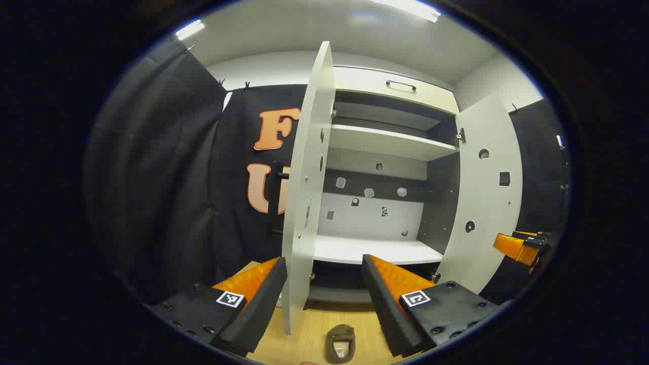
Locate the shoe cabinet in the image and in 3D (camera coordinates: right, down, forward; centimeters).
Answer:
[377, 144], at (22.9, -19.7, 65.3)

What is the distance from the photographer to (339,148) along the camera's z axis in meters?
0.807

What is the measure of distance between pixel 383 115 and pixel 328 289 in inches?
36.19

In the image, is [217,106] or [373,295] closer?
[373,295]

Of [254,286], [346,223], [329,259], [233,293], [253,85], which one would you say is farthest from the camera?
[253,85]

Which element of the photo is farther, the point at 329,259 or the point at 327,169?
the point at 327,169

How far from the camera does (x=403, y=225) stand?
2.562 feet

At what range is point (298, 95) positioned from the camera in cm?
100.5

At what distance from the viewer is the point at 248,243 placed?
0.963 meters

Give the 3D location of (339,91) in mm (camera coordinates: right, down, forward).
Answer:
(59, -416, 536)

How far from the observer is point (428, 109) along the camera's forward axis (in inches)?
20.12

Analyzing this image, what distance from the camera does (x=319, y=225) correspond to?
31.33 inches

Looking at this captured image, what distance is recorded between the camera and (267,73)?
3.422 feet

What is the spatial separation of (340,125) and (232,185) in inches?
32.88

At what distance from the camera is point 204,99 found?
74.5cm

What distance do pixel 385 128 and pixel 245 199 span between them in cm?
98.1

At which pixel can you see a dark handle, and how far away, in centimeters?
[400, 84], 49.9 centimeters

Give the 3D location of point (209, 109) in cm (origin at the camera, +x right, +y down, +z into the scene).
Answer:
(-81.2, -60.2, 80.9)

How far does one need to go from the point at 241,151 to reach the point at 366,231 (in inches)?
37.79
